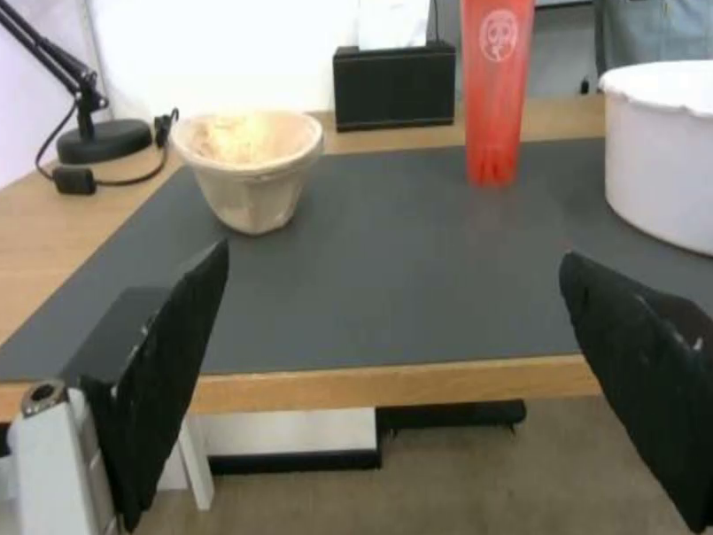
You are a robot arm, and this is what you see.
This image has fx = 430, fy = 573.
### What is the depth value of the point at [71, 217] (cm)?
It's about 50.7 centimetres away.

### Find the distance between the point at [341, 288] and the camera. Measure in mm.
It's roughly 347 millimetres from the lens.

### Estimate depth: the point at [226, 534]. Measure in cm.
Somewhere near 109.8 centimetres.

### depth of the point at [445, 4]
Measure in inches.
It's roughly 108.0 inches from the lens.

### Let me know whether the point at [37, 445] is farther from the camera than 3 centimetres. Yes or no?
Yes.

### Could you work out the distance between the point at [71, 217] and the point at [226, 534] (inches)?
Straight line: 32.0 inches.

